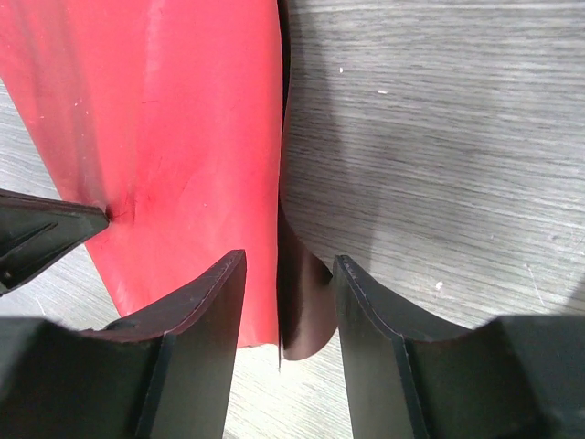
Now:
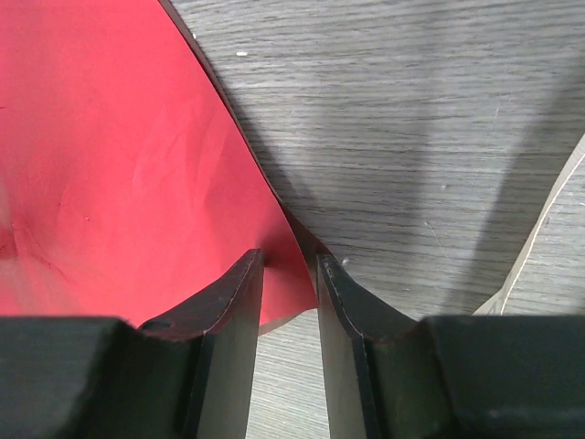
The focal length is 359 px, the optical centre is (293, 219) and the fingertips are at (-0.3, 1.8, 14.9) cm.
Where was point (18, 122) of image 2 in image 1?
[163, 114]
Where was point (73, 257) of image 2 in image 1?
[184, 235]
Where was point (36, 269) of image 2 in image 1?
[148, 238]
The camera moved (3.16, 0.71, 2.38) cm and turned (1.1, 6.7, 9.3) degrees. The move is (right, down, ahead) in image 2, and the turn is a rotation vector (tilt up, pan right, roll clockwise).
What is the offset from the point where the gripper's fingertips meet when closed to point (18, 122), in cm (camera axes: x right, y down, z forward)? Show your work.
In image 1: (163, 114)
Lens distortion: small
Without the rotation = (163, 114) rotated by (-1.1, -6.7, -9.3) degrees = (98, 143)
Shift in x = 98 − 18 = 80 px
Pixels from centre = 98 − 293 = -195 px
Depth = (focal length × move right − pixels from centre × move ahead) ÷ shift = (359 × 3.16 − (-195) × 2.38) ÷ 80 = (1134.44 − (-464.1)) ÷ 80 = 1598.54 ÷ 80 = 20.0 cm
Right of the camera ≈ -15.6 cm
Down from the camera ≈ -5.4 cm
From the fingertips = (right, down, depth) − fingertips = (-15.6, -5.4, 20.0) − (-0.3, 1.8, 14.9) = (-15.3, -7.2, 5.1) cm
Between the fingers? no
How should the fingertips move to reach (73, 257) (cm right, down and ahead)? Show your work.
In image 1: (184, 235)
Lens distortion: small
Without the rotation = (184, 235) rotated by (-1.1, -6.7, -9.3) degrees = (141, 264)
Shift in x = 141 − 73 = 68 px
Pixels from centre = 141 − 293 = -152 px
Depth = (focal length × move right − pixels from centre × move ahead) ÷ shift = (359 × 3.16 − (-152) × 2.38) ÷ 68 = (1134.44 − (-361.76)) ÷ 68 = 1496.2 ÷ 68 = 22.0 cm
Right of the camera ≈ -13.7 cm
Down from the camera ≈ 2.4 cm
From the fingertips = (right, down, depth) − fingertips = (-13.7, 2.4, 22.0) − (-0.3, 1.8, 14.9) = (-13.4, 0.6, 7.1) cm
Between the fingers? no
